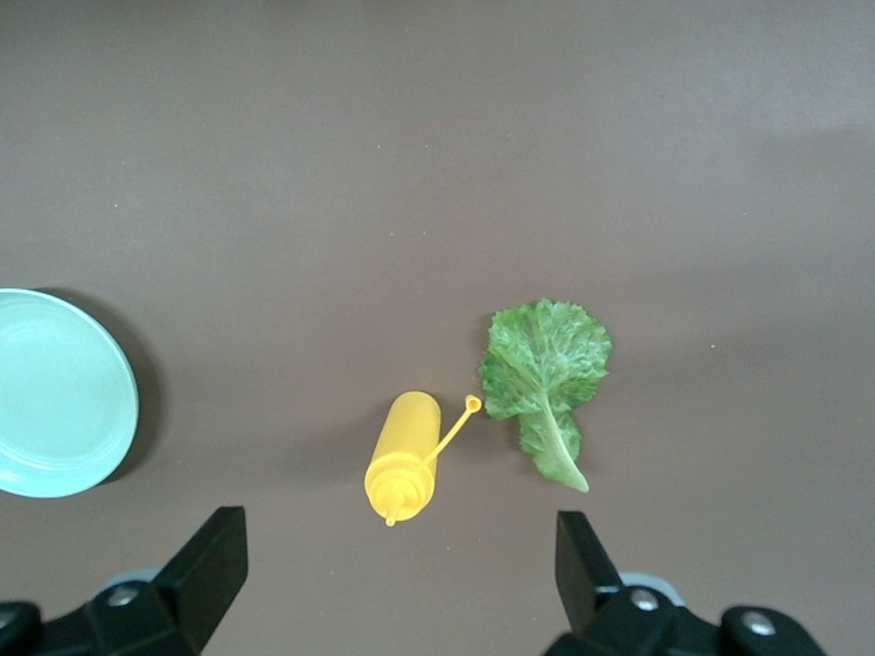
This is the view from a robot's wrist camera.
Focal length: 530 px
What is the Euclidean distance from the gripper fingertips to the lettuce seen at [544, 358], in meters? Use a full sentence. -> The lettuce seen at [544, 358] is located 0.315 meters from the end effector's fingertips.
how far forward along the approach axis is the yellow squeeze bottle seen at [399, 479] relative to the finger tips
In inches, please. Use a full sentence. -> Along the gripper's pointing direction, the yellow squeeze bottle seen at [399, 479] lies ahead of the fingertips by 6.9 inches.
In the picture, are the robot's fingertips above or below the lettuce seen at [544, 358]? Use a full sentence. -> The robot's fingertips appear below the lettuce seen at [544, 358] in the picture.
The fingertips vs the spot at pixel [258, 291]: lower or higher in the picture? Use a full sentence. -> The fingertips are lower in the picture.
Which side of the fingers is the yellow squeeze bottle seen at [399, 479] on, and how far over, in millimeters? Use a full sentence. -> Lining my fingers up with the yellow squeeze bottle seen at [399, 479] takes a sideways move of 14 millimeters to the left.
